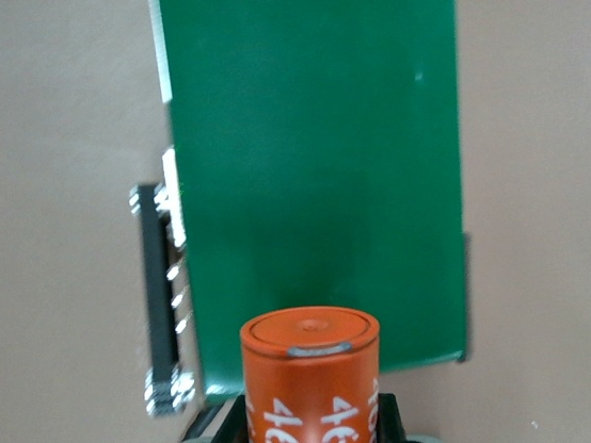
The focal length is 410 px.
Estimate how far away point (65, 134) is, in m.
0.243
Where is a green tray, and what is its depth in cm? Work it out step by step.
Pixel: (314, 107)
Edges: (181, 201), (459, 172)
Span in pixels = √((459 − 181)² + (201 − 172)²) = 280 px
Real span ≈ 14.6 cm
Depth = focal length × real span / span in pixels = 410 × 14.6 / 280 = 21.4 cm
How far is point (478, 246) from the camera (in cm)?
31.5
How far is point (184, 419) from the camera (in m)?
0.282
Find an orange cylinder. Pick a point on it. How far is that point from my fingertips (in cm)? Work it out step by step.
Where the fingertips would meet: at (316, 416), depth ≈ 16.4 cm
Orange cylinder: at (309, 357), depth ≈ 11.8 cm
Forward = object depth − fingertip depth = 11.8 − 16.4 = -4.6 cm
Right of the fingertips ≈ 0.1 cm
Down from the fingertips ≈ -3.5 cm
Straight-line distance = √(forward² + right² + down²) = √((-4.6)² + 0.1² + (-3.5)²) = 5.8 cm
